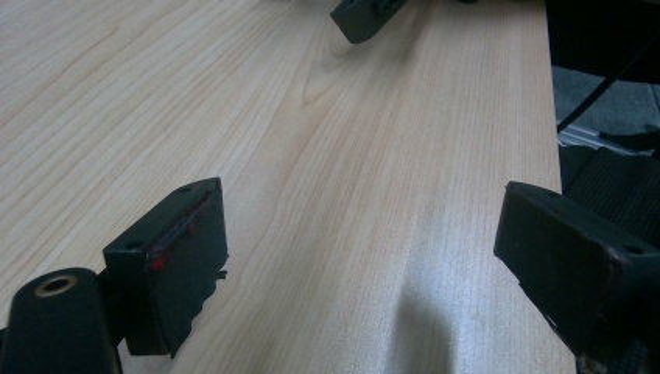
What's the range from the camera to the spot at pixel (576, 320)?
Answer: 6.9cm, roughly.
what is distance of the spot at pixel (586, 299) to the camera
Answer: 6.7cm.
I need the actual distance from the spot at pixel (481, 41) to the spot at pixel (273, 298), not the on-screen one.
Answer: approx 21.2cm
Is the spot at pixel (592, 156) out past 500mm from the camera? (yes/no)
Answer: No
